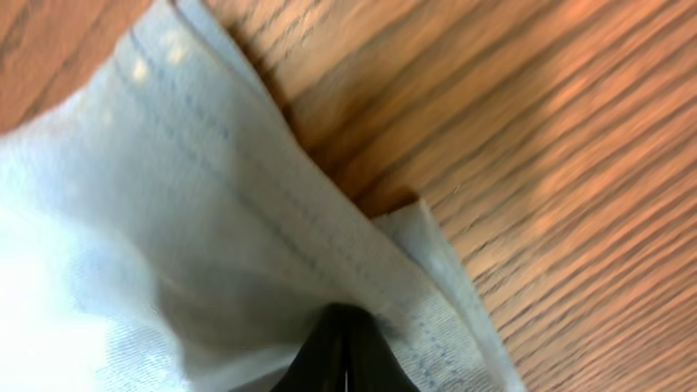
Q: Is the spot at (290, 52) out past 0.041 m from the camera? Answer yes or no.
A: yes
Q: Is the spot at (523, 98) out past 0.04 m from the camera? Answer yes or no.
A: yes
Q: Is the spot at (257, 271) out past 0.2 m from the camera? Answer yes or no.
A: no
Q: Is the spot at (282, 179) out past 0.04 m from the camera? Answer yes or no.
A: yes
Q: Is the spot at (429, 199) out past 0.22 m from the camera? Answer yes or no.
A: no
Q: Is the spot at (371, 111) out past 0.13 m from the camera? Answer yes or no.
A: no
